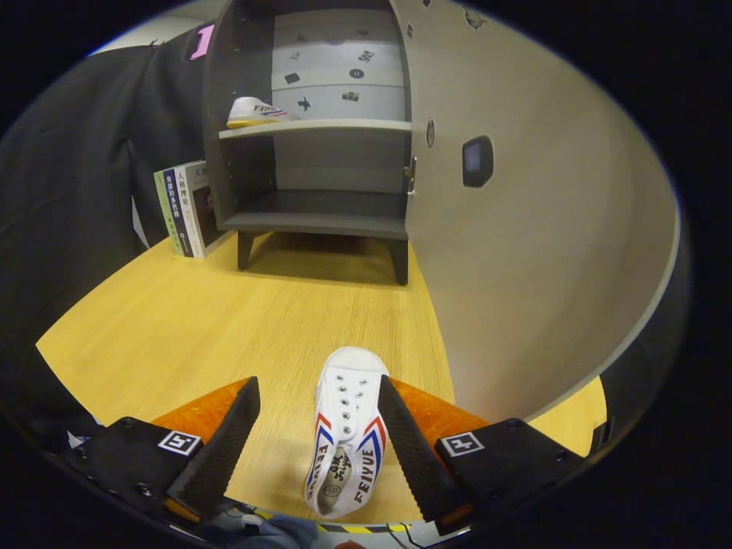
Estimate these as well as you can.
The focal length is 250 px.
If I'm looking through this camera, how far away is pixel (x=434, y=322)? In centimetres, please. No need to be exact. The depth is 36 cm.
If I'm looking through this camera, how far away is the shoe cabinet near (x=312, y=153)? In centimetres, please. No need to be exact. The depth is 59 cm.
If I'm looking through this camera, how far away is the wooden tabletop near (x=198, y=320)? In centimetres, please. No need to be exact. The depth is 32 cm.
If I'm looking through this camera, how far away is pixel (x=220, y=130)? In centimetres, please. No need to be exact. The depth is 31 cm.
